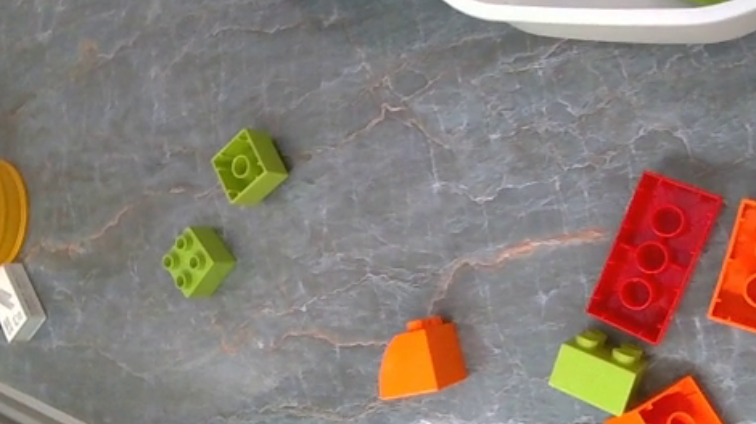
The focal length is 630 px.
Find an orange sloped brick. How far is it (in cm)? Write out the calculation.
Position in the image: (423, 360)
Edges: (382, 365), (462, 348)
Span in the image = √((462 − 382)² + (365 − 348)²) = 82 px
True span ≈ 4.0 cm
Depth = focal length × true span / span in the image = 630 × 4.0 / 82 = 30.7 cm
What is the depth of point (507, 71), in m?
0.307
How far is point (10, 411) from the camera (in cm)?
49.6
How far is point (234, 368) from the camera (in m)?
0.384
